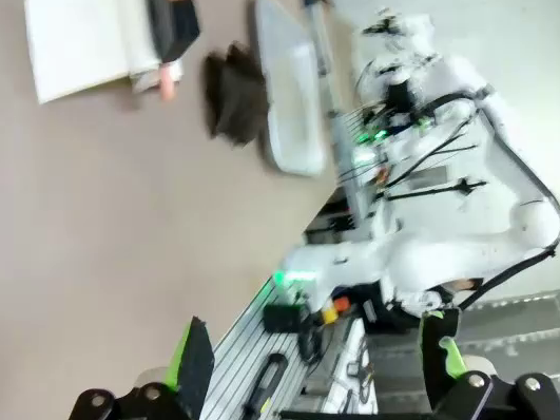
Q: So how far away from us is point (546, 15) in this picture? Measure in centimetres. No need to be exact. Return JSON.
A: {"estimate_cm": 274}
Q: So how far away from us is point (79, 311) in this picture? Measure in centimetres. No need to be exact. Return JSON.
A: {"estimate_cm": 30}
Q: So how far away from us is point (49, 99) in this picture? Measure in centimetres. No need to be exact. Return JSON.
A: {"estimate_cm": 28}
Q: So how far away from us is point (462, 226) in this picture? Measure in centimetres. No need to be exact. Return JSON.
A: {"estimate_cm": 371}
